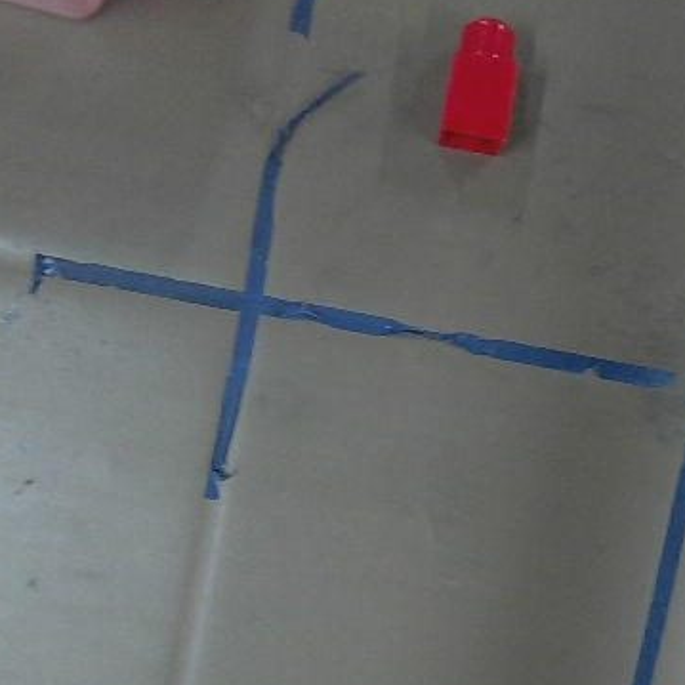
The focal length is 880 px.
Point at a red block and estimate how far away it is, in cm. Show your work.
Pixel: (481, 88)
Opposite edges: (471, 151), (495, 20)
Size in pixels = sqrt((495 - 471)^2 + (151 - 20)^2) = 133 px
Real size: about 6.1 cm
Depth = focal length * real size / size in pixels = 880 * 6.1 / 133 = 40.4 cm
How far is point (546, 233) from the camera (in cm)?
45.2
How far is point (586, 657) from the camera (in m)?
0.469
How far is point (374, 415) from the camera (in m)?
0.456
